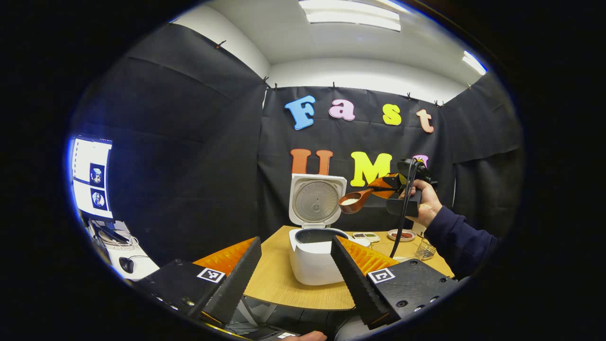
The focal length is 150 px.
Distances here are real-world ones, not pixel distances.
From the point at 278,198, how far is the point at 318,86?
1.122 meters

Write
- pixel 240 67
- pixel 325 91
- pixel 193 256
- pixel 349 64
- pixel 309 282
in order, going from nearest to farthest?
pixel 309 282 → pixel 193 256 → pixel 240 67 → pixel 325 91 → pixel 349 64

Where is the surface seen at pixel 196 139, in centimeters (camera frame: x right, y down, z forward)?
(-52.5, -18.8, 60.3)

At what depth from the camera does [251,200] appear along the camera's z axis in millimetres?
1001

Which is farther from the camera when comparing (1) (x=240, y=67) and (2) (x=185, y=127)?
(1) (x=240, y=67)

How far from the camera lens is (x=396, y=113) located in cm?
100.5

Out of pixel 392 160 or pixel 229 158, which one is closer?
pixel 229 158

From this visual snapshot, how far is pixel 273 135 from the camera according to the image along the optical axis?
109.7cm

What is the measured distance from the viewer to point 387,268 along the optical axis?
0.215ft

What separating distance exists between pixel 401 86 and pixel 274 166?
1.981 metres

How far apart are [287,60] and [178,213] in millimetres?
2404

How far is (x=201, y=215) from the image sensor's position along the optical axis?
2.073 feet

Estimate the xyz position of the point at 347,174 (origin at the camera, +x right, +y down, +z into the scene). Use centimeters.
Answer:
(32.6, 1.1, 104.0)

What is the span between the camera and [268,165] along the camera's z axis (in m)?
1.066

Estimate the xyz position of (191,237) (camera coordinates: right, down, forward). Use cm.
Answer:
(-56.3, 37.3, 54.2)

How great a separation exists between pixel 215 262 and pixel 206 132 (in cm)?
78.8

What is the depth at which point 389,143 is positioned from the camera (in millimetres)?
1015

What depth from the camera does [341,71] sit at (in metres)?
1.480

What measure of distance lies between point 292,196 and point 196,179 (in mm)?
499

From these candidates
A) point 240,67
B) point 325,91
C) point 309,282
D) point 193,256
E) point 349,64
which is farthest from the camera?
point 349,64

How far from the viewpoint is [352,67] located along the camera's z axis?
1466 millimetres

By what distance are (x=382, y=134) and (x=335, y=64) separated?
1439mm

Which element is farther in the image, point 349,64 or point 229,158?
point 349,64
